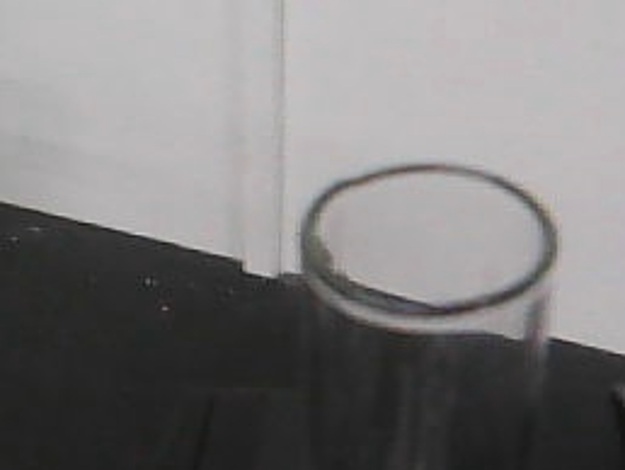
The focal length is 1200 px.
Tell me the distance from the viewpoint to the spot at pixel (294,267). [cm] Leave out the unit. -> 94.4
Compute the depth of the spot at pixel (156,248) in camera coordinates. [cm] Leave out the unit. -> 99.5
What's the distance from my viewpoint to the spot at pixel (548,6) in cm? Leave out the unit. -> 78.0
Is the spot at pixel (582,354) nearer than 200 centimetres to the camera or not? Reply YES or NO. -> YES
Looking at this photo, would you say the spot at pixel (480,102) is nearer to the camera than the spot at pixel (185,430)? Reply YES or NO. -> NO
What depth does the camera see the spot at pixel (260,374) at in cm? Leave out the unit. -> 83.5
